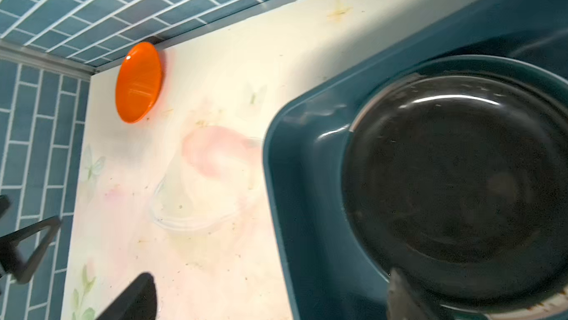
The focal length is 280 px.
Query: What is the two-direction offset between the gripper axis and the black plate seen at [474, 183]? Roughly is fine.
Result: 15 cm to the right; 4 cm down
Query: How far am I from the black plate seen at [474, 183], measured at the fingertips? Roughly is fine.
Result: Approximately 19 cm
